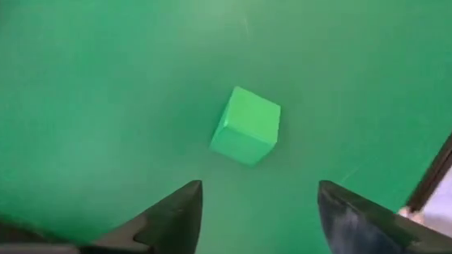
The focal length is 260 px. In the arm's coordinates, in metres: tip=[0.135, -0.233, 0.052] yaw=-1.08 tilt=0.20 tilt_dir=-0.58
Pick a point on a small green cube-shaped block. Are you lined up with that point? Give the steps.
Small green cube-shaped block: at (247, 132)
Spot straight below the gripper: (239, 155)
Offset right in the image ≈ 0.004 m
Offset up in the image ≈ 0.017 m
Image right, in the arm's axes = (cos(yaw), sin(yaw)) = (cos(-1.08), sin(-1.08)) = (0.471, -0.882)
Image up, in the arm's axes = (-sin(yaw), cos(yaw)) = (0.882, 0.471)
Move = offset right × image right + offset up × image up = 0.004 × (0.471, -0.882) + 0.017 × (0.882, 0.471) = (0.017, 0.004) m
New position = tip + move = (0.135, -0.233) + (0.017, 0.004) = (0.152, -0.229) m
Distance to move = √(0.017² + 0.004²) = 0.017 m
Lined up (within 0.02 m)? 0.017 < 0.02, so yes
